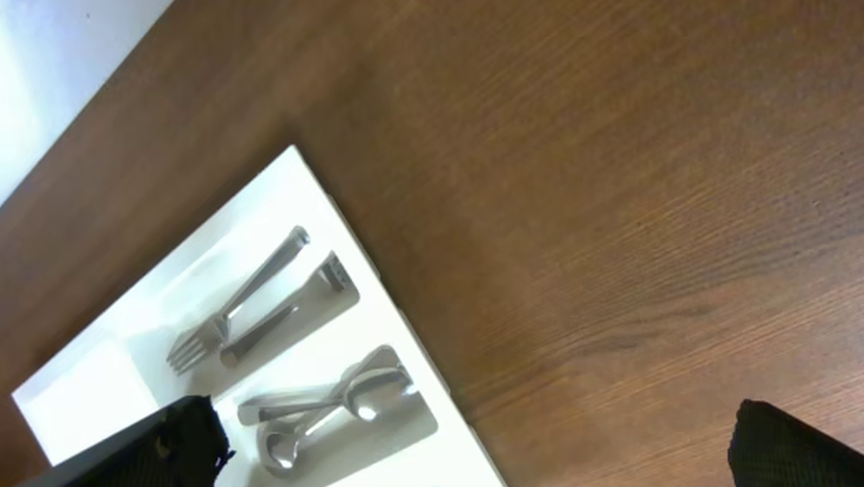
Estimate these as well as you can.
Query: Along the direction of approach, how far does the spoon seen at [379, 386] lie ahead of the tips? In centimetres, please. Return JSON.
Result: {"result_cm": 26}
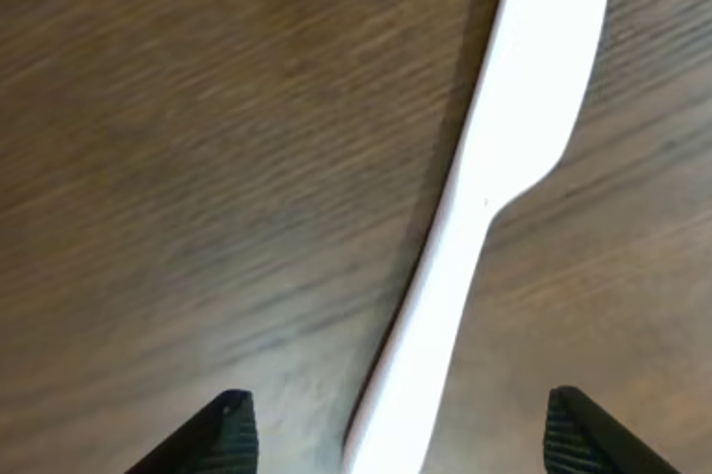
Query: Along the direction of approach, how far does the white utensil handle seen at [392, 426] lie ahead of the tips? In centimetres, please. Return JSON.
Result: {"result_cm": 5}
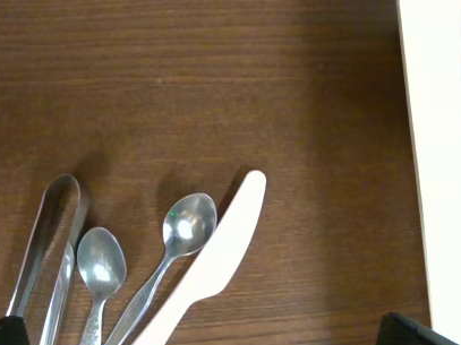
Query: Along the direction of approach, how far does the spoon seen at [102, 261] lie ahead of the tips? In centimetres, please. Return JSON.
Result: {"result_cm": 9}
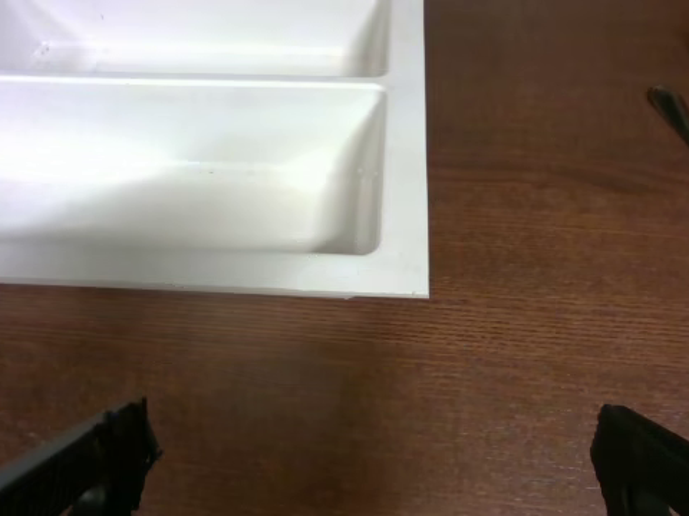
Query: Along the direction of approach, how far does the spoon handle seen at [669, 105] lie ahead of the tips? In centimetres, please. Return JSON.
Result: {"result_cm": 22}
